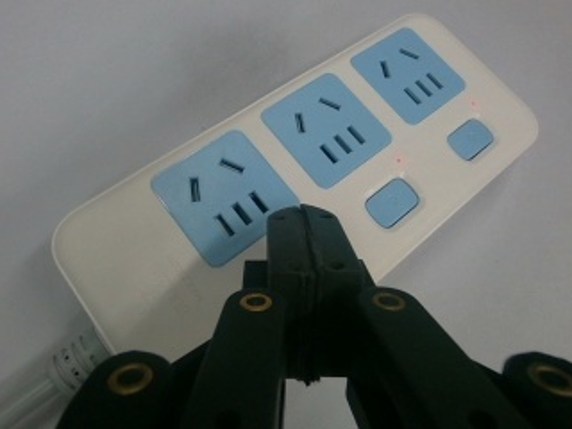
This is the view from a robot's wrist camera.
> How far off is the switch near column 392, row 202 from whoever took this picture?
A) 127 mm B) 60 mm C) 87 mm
A)
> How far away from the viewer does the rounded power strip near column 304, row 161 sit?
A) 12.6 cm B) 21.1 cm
A)
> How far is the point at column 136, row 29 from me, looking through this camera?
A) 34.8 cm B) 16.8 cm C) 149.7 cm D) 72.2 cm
B)
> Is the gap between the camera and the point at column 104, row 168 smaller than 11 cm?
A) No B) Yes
A)
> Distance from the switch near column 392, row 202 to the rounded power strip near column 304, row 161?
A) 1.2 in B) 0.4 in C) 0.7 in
A)
